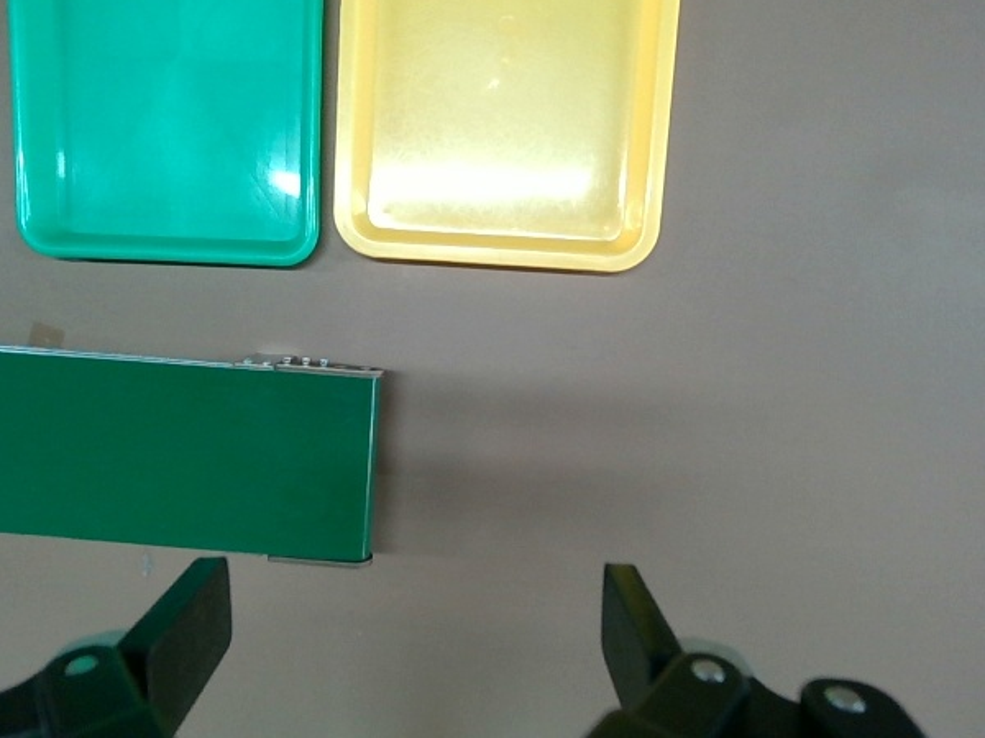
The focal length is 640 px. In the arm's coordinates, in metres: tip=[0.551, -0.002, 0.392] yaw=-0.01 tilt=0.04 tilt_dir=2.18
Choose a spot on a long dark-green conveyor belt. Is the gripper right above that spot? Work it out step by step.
Long dark-green conveyor belt: at (148, 451)
Where the gripper would land: (458, 378)
Offset right in the image: about -0.244 m
Offset up in the image: about -0.045 m
Image right, in the arm's axes = (cos(yaw), sin(yaw)) = (cos(-0.01), sin(-0.01)) = (1.000, -0.010)
Image up, in the arm's axes = (-sin(yaw), cos(yaw)) = (0.010, 1.000)
Move = offset right * image right + offset up * image up = -0.244 * (1.000, -0.010) + (-0.045) * (0.010, 1.000) = (-0.244, -0.043) m
New position = tip + move = (0.551, -0.002) + (-0.244, -0.043) = (0.307, -0.045) m
Length of the move = sqrt((-0.244)^2 + (-0.043)^2) = 0.248 m
Lined up (within 0.02 m)? 0.248 >= 0.02, so no
